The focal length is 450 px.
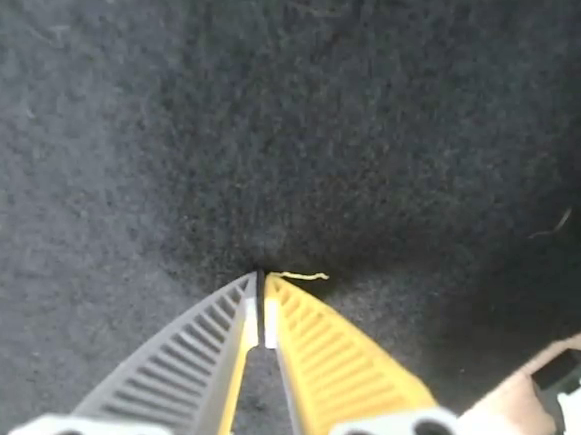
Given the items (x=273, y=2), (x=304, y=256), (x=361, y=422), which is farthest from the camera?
(x=304, y=256)

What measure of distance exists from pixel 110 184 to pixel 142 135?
0.058 feet

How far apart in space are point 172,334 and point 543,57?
0.11 m

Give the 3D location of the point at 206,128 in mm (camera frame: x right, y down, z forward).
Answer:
(-22, -23, 117)

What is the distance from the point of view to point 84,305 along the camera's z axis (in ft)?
0.47

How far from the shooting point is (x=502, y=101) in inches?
4.57

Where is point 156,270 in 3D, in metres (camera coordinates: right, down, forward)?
(-0.041, 0.016, 0.139)

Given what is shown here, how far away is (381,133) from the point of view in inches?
4.68

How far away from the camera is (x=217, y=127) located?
0.384 feet

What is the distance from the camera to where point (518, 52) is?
0.11m

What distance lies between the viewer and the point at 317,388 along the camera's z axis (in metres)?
0.09

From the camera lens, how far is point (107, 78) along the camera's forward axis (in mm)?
110

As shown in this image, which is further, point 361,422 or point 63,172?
point 63,172

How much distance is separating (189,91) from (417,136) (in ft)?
0.20

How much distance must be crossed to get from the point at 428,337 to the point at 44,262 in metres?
0.12

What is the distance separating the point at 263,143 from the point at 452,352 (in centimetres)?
9.9

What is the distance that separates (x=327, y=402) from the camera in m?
0.08

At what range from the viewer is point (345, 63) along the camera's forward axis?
4.34 inches

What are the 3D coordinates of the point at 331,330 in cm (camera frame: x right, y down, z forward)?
(0.9, 2.5, 10.3)

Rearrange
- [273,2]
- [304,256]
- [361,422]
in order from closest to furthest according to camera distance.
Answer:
[361,422]
[273,2]
[304,256]

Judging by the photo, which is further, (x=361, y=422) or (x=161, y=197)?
(x=161, y=197)
